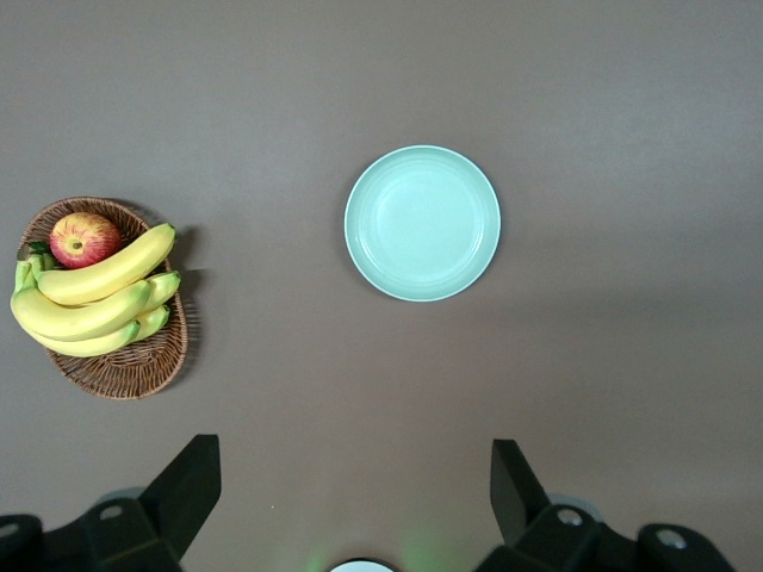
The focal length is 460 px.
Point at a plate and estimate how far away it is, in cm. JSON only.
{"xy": [422, 213], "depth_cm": 60.6}
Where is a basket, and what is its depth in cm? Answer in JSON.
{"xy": [134, 372], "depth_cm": 65.3}
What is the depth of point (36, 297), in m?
0.560
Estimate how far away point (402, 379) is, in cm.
66.0
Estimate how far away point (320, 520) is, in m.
0.709
